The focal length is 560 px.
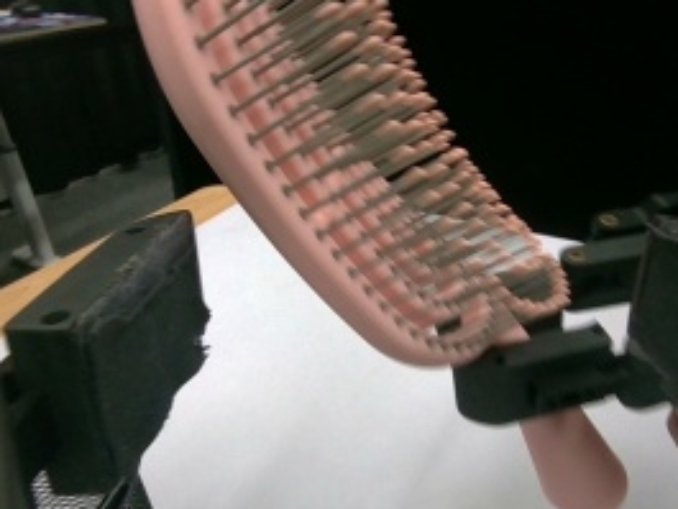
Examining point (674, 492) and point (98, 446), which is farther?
point (674, 492)

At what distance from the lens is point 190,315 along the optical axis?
98 millimetres

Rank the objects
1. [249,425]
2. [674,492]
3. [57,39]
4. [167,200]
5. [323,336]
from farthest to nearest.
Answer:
[167,200] → [57,39] → [323,336] → [249,425] → [674,492]

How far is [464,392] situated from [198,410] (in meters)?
0.223

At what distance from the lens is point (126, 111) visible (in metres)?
2.429

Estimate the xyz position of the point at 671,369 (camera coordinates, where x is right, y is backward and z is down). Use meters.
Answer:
(0.056, -0.089, 0.019)

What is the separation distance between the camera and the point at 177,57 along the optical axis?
0.295 feet

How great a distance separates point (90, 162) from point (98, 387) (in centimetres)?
255.2

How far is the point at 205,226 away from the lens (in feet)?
1.786

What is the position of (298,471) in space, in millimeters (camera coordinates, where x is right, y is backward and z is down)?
(-21, -287, 113)

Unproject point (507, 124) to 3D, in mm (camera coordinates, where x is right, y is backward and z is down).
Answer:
(295, -951, -227)

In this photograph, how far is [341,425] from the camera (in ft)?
1.025

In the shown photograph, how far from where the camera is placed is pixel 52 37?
114.9 centimetres

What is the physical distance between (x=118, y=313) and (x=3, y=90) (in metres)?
2.358

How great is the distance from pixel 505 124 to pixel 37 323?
3.183 feet

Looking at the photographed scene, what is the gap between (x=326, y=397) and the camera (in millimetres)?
332

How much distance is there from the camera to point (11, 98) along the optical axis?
2078 mm

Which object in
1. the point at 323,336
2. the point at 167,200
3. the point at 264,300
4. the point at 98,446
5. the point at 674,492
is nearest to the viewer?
the point at 98,446

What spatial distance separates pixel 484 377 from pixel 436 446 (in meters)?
0.172

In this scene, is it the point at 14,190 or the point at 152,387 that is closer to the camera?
the point at 152,387

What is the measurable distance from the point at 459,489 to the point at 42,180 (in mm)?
2363

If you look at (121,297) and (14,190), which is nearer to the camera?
(121,297)

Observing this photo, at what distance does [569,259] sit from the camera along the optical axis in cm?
17.5
